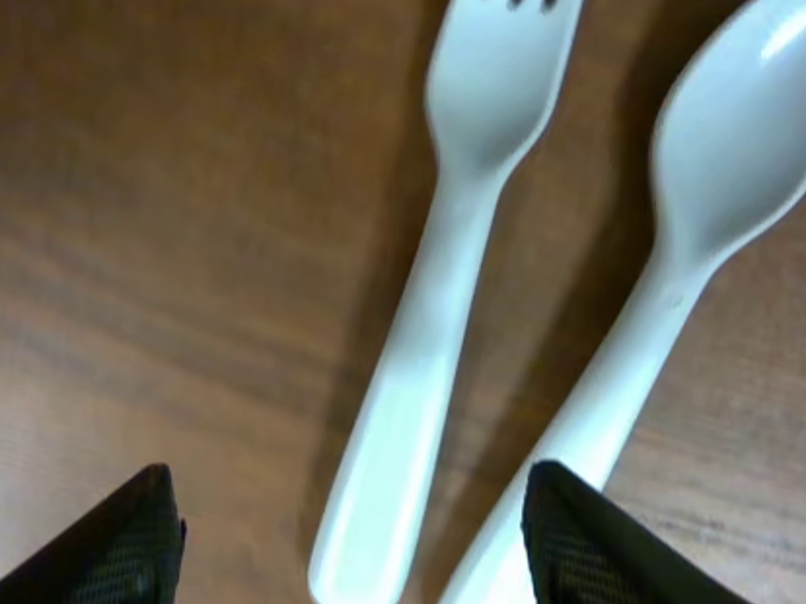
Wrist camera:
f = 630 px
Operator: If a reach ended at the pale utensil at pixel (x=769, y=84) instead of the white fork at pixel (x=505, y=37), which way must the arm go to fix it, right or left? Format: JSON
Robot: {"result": "left"}
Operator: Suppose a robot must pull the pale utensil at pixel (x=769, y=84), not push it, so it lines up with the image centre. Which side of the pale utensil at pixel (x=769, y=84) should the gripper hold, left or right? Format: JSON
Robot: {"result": "left"}
